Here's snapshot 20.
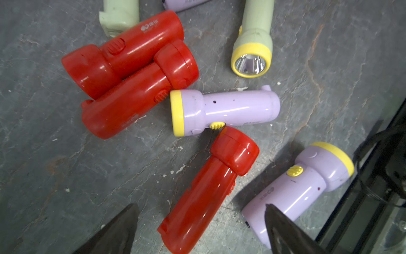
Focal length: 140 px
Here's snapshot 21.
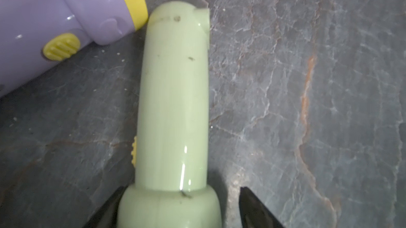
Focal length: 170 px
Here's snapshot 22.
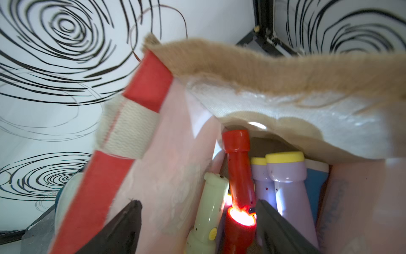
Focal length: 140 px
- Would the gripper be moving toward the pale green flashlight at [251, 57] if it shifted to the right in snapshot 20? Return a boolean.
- true
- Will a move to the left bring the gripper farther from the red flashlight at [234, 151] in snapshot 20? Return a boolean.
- true
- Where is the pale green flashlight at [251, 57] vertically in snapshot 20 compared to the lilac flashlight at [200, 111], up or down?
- up
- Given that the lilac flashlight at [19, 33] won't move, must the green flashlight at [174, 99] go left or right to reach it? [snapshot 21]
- left
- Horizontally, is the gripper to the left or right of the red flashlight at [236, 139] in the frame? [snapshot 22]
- left
